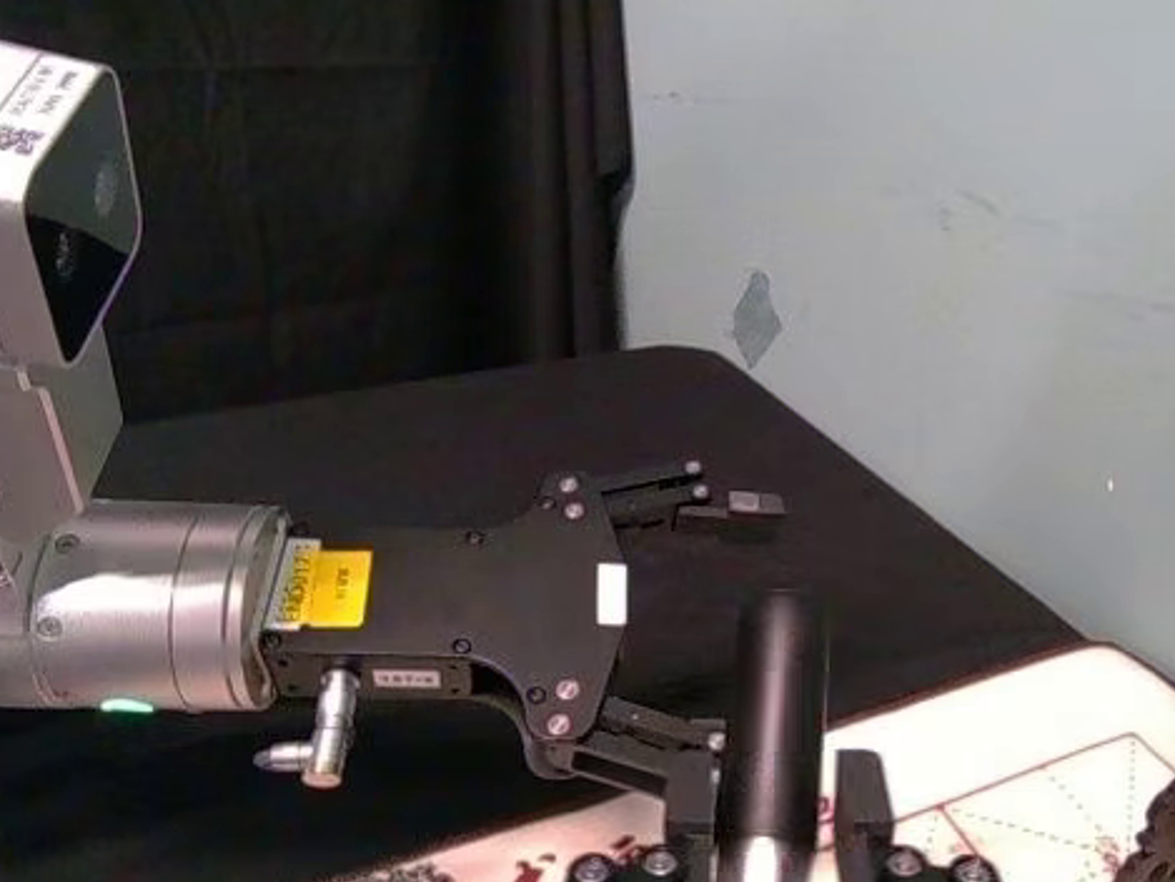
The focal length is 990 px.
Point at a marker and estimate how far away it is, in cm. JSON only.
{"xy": [777, 700], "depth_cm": 16.4}
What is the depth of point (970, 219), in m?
0.503
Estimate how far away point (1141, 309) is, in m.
0.423
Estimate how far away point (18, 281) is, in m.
0.159
